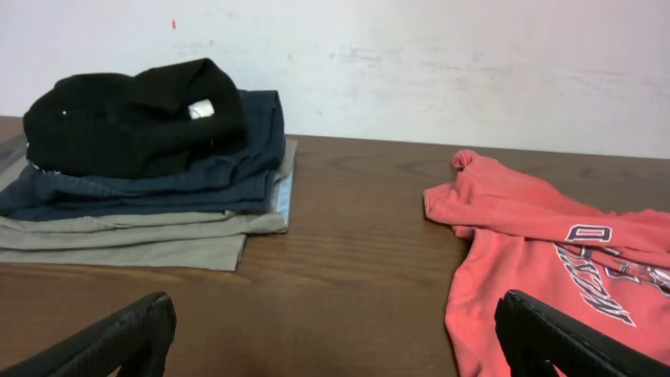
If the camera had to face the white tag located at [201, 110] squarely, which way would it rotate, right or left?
left
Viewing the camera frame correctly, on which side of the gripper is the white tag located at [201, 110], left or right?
left
